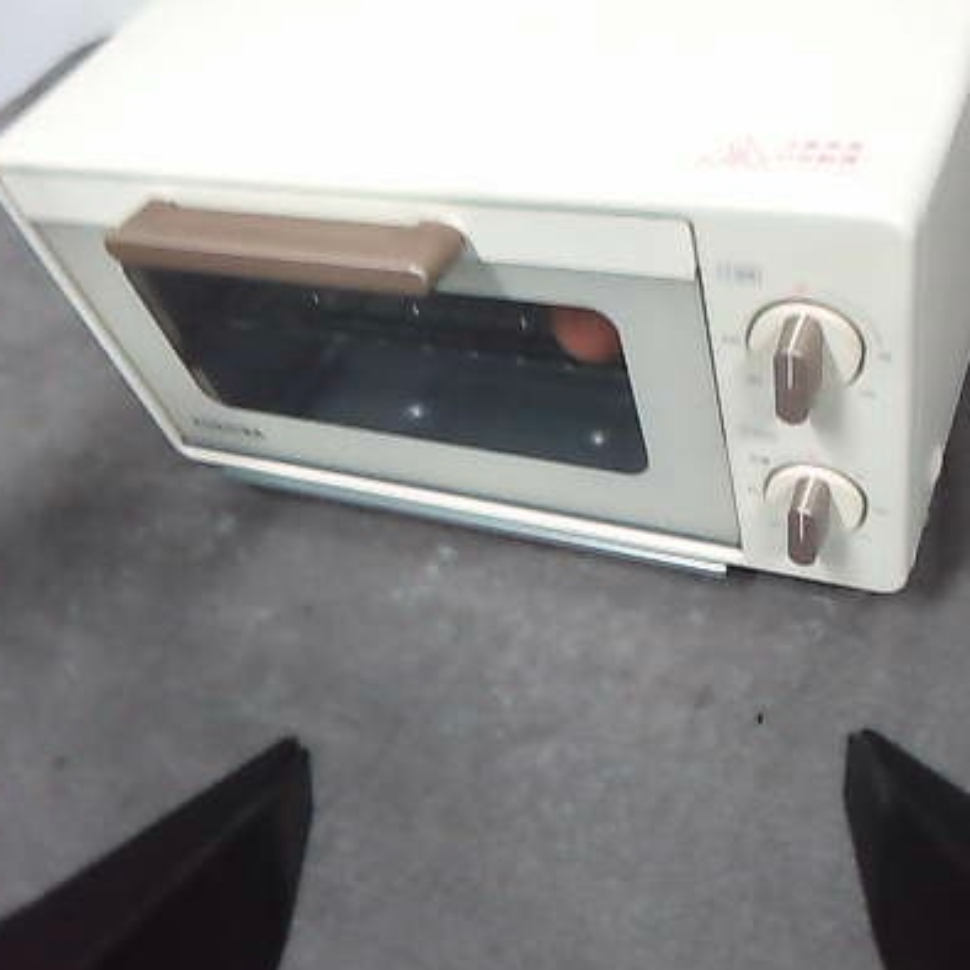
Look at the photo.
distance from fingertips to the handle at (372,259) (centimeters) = 26.6
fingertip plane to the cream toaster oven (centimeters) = 24.9
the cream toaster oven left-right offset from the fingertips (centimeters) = 0.2 left
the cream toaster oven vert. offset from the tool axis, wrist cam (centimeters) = 2.7 up
